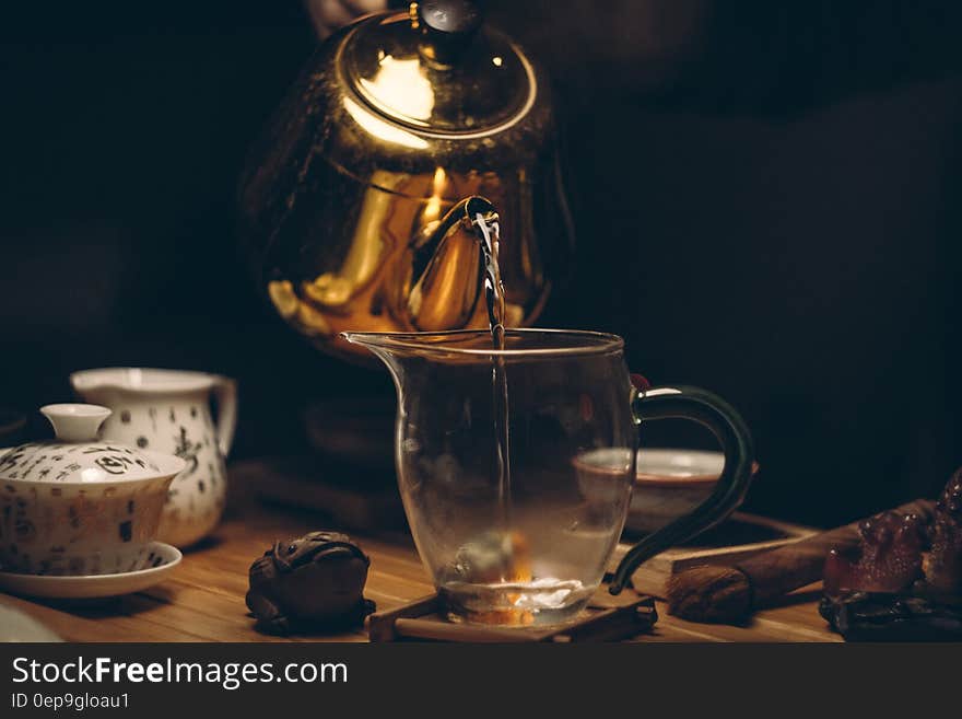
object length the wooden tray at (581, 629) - 3.5 inches
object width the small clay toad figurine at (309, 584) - 1.6 inches
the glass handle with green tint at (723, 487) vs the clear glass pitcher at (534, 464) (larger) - The clear glass pitcher
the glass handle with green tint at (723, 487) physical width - 1.6 inches
